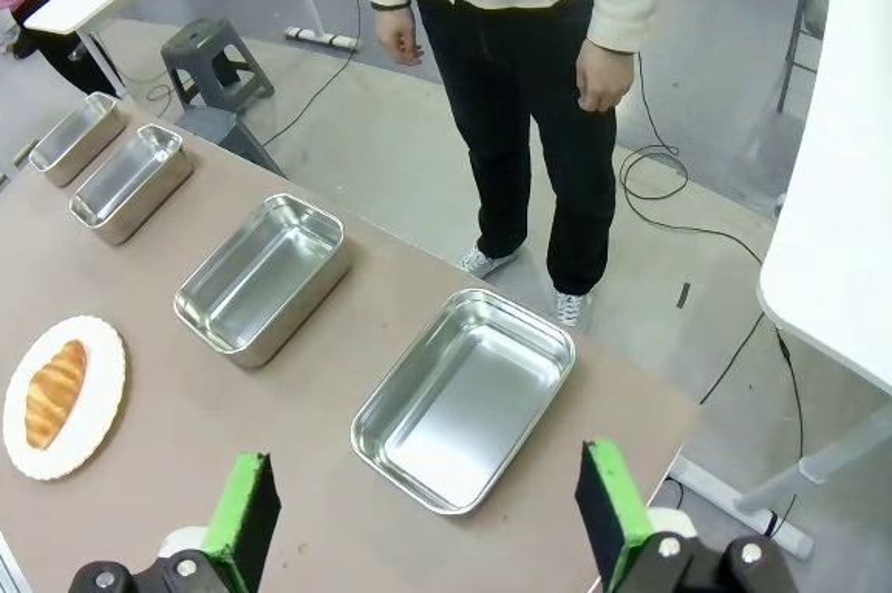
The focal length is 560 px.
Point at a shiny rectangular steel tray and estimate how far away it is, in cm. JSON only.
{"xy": [453, 411], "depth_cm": 50.5}
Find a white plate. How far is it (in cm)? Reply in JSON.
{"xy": [90, 420], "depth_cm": 57.4}
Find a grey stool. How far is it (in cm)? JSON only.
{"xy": [197, 50], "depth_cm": 193.4}
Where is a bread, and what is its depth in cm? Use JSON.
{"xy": [54, 385], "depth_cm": 58.6}
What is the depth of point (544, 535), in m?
0.430
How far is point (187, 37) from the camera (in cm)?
200.3
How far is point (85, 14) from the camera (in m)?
1.303
